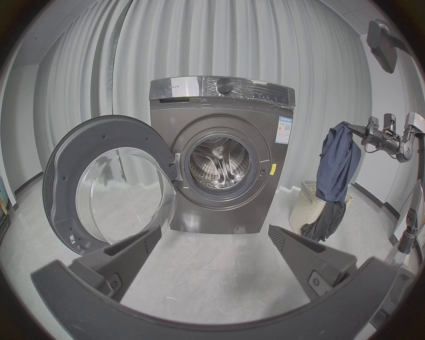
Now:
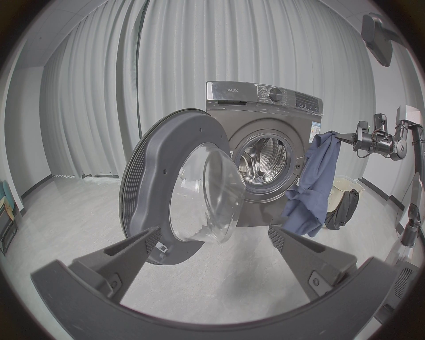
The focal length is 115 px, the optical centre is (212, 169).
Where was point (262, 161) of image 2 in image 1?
[232, 163]
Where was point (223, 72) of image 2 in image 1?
[196, 69]
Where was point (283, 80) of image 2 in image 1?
[263, 76]
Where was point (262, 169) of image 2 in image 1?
[233, 172]
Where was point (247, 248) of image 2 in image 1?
[205, 257]
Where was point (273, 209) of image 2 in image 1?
[237, 217]
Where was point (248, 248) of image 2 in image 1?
[206, 257]
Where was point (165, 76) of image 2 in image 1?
[137, 76]
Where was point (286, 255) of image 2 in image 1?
on the gripper
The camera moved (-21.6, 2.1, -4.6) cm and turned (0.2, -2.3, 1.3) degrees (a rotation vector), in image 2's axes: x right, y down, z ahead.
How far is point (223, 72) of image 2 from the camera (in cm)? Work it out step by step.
Same point in image 1: (196, 69)
Lens distortion: too large to triangulate
Estimated depth ~ 78.8 cm
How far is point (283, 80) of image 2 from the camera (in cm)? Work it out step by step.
Same point in image 1: (263, 76)
Lens distortion: too large to triangulate
Estimated depth ~ 79.4 cm
